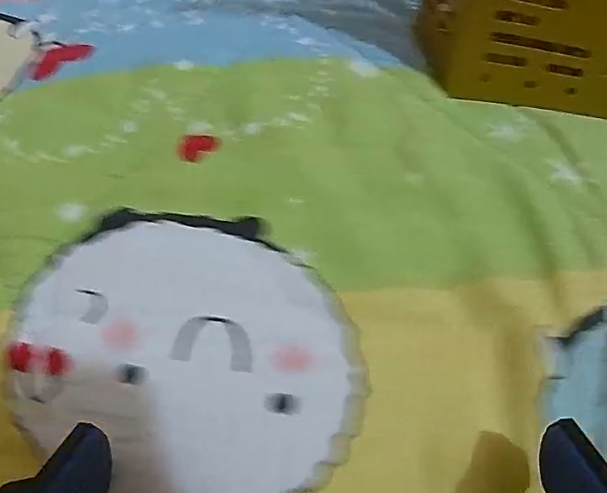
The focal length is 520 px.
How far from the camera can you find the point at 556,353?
135 mm

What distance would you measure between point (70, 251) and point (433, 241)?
112mm

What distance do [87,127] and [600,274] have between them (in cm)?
19.2

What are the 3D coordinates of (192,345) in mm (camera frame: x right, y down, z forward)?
(-29, 25, 133)

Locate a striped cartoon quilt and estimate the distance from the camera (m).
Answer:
(289, 166), 0.178 m

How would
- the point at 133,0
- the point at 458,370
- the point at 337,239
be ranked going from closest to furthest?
the point at 458,370, the point at 337,239, the point at 133,0

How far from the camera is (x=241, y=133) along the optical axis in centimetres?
18.7

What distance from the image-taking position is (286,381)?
0.128m

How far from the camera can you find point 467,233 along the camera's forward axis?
0.533 ft

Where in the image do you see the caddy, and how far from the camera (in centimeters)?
[587, 21], 18.7 centimeters

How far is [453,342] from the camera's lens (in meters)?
0.137

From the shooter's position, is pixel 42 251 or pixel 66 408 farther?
pixel 42 251

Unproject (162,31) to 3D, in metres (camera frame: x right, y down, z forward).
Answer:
(-0.069, -0.105, 0.235)

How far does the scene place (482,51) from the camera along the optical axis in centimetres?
20.4

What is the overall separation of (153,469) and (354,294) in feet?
0.235

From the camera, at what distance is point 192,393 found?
0.124 metres

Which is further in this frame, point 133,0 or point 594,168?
point 133,0

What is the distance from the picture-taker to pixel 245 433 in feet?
0.388

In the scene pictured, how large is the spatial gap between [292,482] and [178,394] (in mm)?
35
